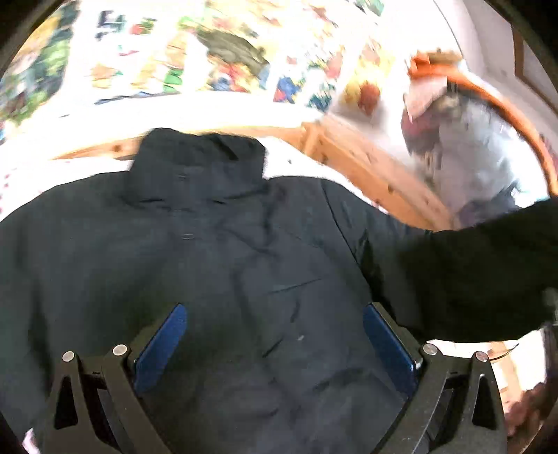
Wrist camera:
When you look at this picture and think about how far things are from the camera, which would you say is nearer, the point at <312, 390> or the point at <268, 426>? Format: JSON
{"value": "point at <268, 426>"}
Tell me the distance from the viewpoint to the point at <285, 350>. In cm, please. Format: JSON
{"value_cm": 21.2}
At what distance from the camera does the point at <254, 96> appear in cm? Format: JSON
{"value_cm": 54.0}
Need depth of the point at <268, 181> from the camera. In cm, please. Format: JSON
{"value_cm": 39.1}
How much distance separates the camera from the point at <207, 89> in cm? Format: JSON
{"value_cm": 45.4}
